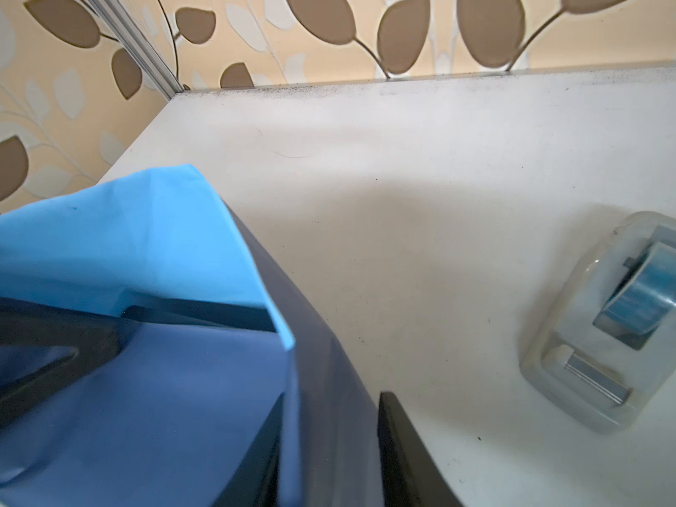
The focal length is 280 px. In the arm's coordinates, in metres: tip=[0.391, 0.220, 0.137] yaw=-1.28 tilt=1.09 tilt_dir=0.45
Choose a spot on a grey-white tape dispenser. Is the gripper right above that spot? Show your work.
Grey-white tape dispenser: at (625, 324)
Spot straight below the gripper: (389, 435)
Gap right in the image: about 0.140 m
Gap up in the image: about 0.045 m
Image right, in the arm's axes = (cos(yaw), sin(yaw)) = (cos(-1.28), sin(-1.28)) = (0.287, -0.958)
Image up, in the arm's axes = (-sin(yaw), cos(yaw)) = (0.958, 0.287)
Move = gap right * image right + gap up * image up = 0.140 * (0.287, -0.958) + 0.045 * (0.958, 0.287) = (0.083, -0.121) m
New position = tip + move = (0.391, 0.220) + (0.083, -0.121) = (0.474, 0.099) m
Length of the move = sqrt(0.083^2 + (-0.121)^2) = 0.147 m
Lined up (within 0.02 m)? 0.147 >= 0.02, so no
